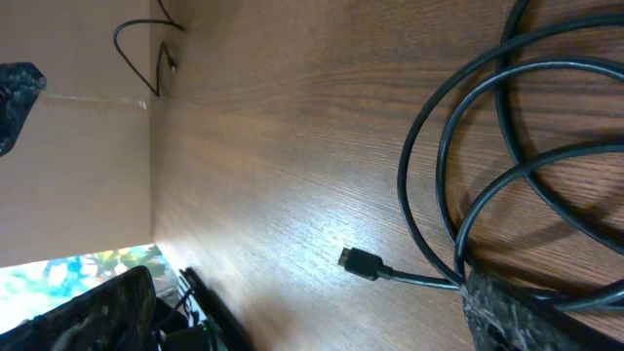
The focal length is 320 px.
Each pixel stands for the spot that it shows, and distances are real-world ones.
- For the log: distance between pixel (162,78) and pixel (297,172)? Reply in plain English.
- Around 59.9 cm, point to point.
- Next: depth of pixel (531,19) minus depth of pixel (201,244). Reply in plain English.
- Just about -42.4 cm.
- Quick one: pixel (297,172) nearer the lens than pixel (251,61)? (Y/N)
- Y.
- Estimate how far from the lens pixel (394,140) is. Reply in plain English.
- 23.2 cm from the camera.
